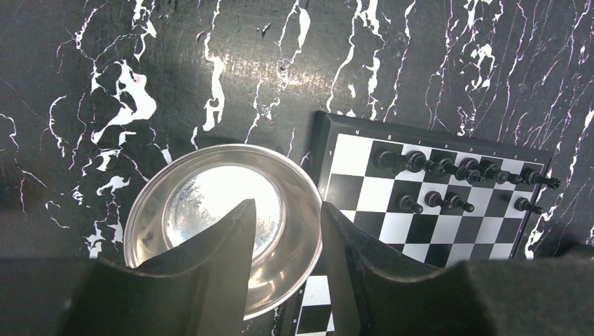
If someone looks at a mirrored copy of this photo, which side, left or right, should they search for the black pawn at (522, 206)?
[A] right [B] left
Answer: [B] left
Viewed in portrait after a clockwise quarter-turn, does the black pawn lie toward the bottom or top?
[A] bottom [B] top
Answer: [A] bottom
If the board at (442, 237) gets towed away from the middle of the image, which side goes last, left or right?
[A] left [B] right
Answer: [A] left
